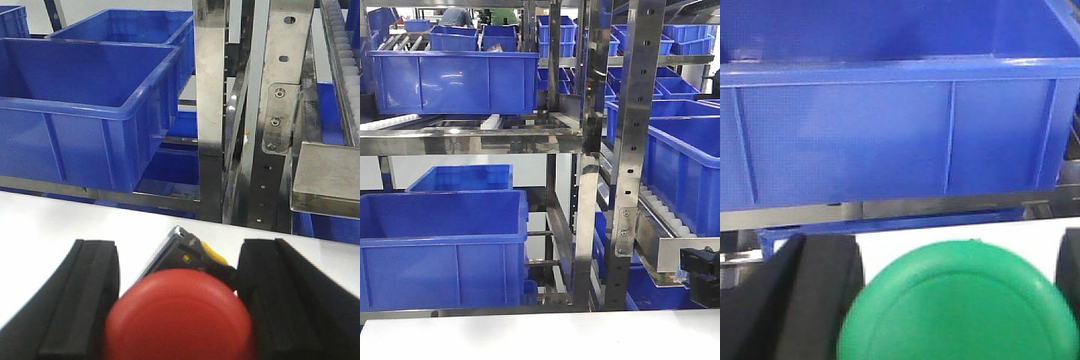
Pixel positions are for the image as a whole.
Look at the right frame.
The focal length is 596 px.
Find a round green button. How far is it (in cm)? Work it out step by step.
Location: (959, 346)
Endpoints: (840, 338), (1079, 338)
Apparent size = 1079 - 840 = 239 px
Physical size ≈ 3.6 cm
Distance from the camera = focal length · physical size / apparent size = 596 · 3.6 / 239 = 9.0 cm
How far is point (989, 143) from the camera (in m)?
0.61
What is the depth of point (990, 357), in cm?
9.1
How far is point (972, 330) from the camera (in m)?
0.09
